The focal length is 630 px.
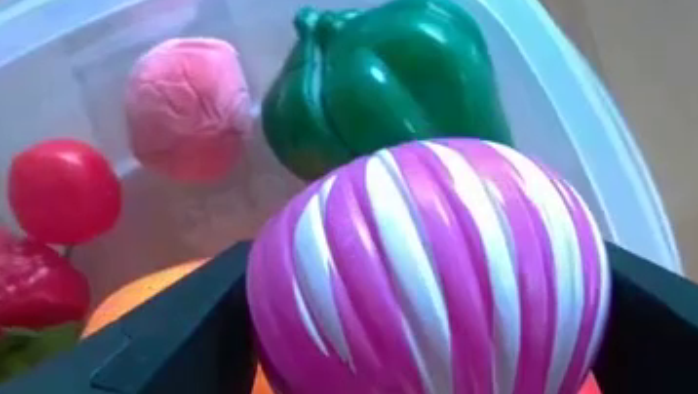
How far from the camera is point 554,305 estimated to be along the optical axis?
7.5 cm

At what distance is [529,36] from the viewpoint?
15.3 centimetres

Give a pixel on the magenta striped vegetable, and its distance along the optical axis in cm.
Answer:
(426,291), 7.3 cm

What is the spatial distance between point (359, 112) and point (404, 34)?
0.017 meters

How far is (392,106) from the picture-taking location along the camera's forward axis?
11.5 centimetres

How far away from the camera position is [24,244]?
0.459 feet

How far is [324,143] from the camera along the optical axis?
0.120 m

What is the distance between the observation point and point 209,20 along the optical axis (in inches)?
6.00

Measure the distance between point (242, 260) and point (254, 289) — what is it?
1.3 cm

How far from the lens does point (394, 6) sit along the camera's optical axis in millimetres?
118

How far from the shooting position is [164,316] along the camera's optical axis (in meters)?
0.076

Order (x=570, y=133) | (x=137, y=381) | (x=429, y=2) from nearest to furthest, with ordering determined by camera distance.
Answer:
(x=137, y=381)
(x=429, y=2)
(x=570, y=133)

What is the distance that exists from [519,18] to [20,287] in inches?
5.09

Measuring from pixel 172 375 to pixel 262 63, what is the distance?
0.098 m

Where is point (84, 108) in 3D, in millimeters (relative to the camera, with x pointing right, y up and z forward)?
(-69, 23, 166)

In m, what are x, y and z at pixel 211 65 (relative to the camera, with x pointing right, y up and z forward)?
(-0.030, 0.029, 0.136)

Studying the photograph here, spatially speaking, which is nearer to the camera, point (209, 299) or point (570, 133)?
point (209, 299)

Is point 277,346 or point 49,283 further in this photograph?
point 49,283
